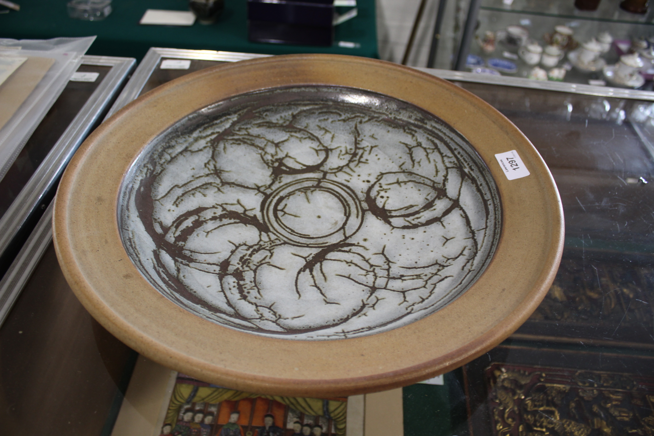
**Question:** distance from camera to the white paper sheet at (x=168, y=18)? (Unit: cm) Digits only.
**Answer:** 103.3

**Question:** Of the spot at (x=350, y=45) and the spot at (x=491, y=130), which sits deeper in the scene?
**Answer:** spot at (x=350, y=45)

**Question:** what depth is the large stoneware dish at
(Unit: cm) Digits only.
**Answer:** 57.0

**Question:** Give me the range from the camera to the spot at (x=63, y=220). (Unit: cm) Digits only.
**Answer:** 45.4

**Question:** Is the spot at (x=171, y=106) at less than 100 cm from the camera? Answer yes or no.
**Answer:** Yes.

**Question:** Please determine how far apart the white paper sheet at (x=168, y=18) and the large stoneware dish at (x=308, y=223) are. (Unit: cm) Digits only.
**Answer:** 61.9

